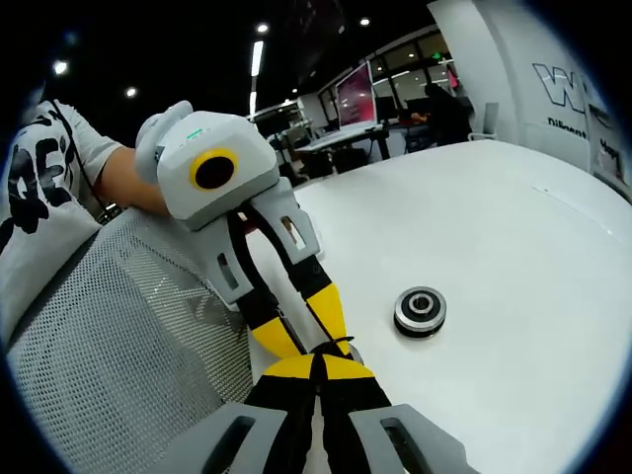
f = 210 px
### What distance is the surface at (450, 358) from the camera at, in centimetres? A rough figure will do. Say it as you would aloud.
eleven centimetres

### Give me the depth of the surface at (454, 380). Report lengths in centimetres. A rough figure will do. Say it as you would aloud.
ten centimetres

### Q: distance between the surface at (173, 110) and the surface at (357, 357), in centimetres? A rough figure will do. Say it as you would aloud.
twenty-one centimetres

### What's the depth of the surface at (357, 357) in this frame, in centimetres? A rough figure will do. Say it as you would aloud.
thirteen centimetres

### I want the one farther from the camera, the surface at (376, 324) or the surface at (288, 237).
the surface at (376, 324)

### What depth does the camera see the surface at (173, 110) at, in centimetres? A rough figure will do. Say it as you would aloud.
nine centimetres

### Say the depth of the surface at (266, 204). Report lengths in centimetres. A rough figure will do. Say it as you would aloud.
fourteen centimetres

